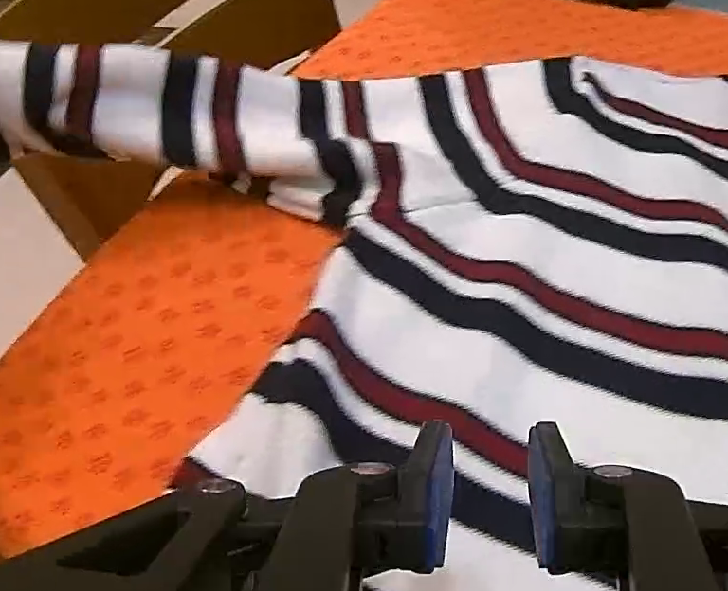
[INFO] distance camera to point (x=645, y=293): 313 millimeters
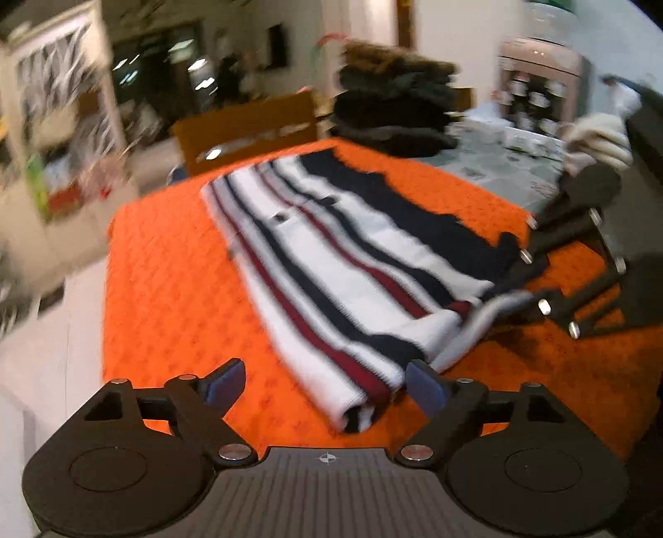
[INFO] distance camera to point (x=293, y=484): 49 millimeters
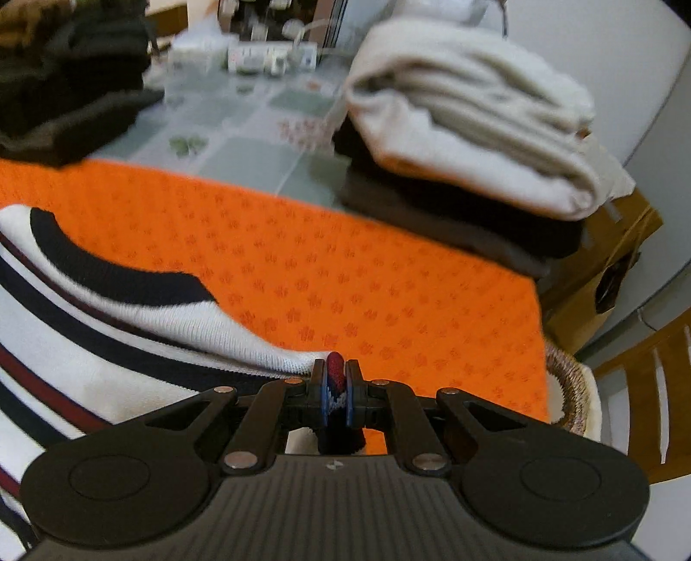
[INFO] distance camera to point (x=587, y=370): 698 millimeters
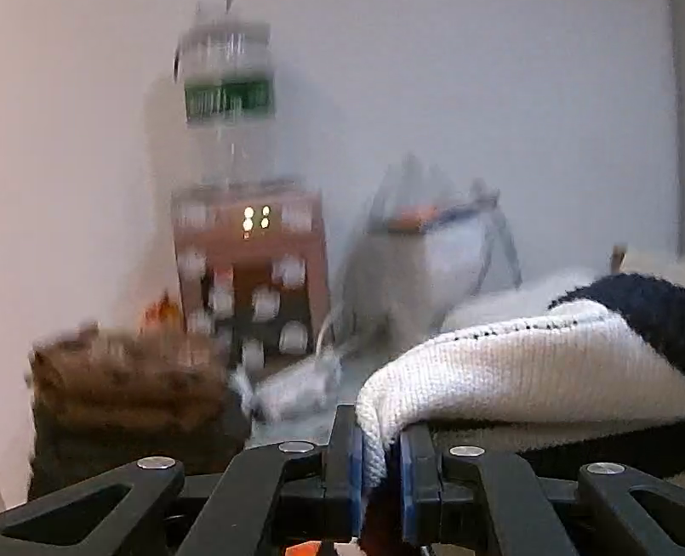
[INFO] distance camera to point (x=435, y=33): 1357 millimeters
